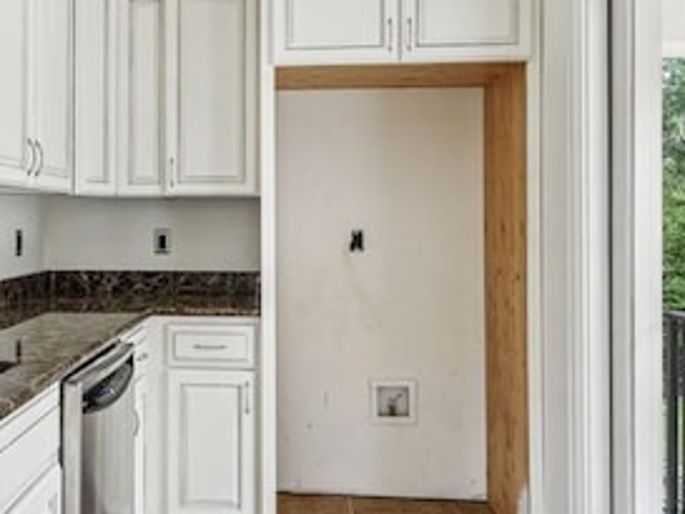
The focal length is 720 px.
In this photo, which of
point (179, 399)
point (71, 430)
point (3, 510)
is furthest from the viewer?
point (179, 399)

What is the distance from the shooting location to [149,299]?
10.6 ft

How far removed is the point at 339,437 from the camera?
12.2ft

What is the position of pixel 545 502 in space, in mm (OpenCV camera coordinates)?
(728, 912, 2958)

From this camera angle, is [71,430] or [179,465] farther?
[179,465]

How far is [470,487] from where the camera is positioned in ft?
12.3

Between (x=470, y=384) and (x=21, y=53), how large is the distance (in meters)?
2.57

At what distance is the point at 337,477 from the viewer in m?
3.71

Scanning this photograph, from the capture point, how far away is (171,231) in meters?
3.46

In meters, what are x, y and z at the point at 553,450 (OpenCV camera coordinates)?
(0.73, 0.69, 2.85)

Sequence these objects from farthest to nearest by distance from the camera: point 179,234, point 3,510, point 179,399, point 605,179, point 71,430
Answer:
point 179,234 → point 179,399 → point 605,179 → point 71,430 → point 3,510

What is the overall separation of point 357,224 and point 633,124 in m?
1.55

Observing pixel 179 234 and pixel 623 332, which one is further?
pixel 179 234

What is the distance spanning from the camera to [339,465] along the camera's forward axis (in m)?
3.71

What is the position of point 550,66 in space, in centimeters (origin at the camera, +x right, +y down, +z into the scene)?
(74, -71, 278)

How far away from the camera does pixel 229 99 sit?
3.11 metres

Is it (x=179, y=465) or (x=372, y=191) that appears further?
(x=372, y=191)

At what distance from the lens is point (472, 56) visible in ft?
9.51

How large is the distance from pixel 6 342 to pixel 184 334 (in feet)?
3.22

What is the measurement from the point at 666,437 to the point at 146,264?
2.25 meters

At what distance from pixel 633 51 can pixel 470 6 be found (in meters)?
0.76

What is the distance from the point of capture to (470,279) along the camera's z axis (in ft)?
12.1

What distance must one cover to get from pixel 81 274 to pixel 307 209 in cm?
117
